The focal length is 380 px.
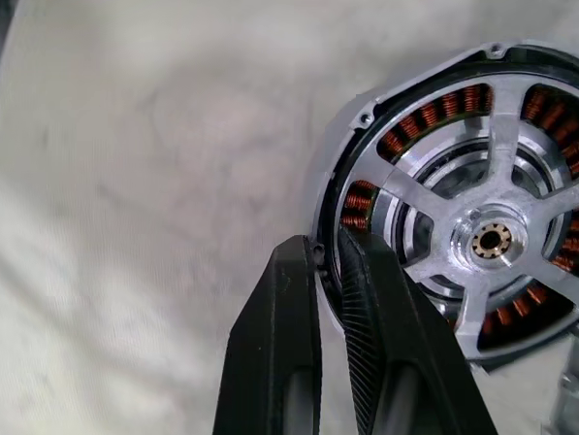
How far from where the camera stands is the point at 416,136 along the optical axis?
0.333 ft

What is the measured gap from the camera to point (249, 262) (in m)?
0.159

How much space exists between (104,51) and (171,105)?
0.033 metres

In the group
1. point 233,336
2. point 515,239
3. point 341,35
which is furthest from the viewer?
point 341,35

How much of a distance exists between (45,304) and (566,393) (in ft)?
0.684

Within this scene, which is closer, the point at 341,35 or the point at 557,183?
the point at 557,183

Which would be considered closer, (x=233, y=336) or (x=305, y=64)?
(x=233, y=336)

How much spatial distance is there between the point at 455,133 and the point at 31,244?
16.8 centimetres

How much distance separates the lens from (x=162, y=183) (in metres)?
0.157

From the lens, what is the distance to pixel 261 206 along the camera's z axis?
15.7 centimetres

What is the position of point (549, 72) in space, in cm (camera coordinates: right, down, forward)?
(6.2, -3.4, 9.1)

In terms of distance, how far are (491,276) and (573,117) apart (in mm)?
46

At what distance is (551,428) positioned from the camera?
144mm

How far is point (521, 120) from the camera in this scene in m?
0.102

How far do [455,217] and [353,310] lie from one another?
0.041m

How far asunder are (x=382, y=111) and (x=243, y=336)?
0.220 ft

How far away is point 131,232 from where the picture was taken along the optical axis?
160 millimetres

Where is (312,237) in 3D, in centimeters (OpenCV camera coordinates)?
(0.6, 0.5, 10.3)

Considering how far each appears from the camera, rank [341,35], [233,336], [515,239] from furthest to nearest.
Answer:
1. [341,35]
2. [515,239]
3. [233,336]

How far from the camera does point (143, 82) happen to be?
15.2cm

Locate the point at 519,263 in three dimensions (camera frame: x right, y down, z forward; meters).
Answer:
(0.061, 0.012, 0.101)

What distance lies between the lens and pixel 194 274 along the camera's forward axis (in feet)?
0.526
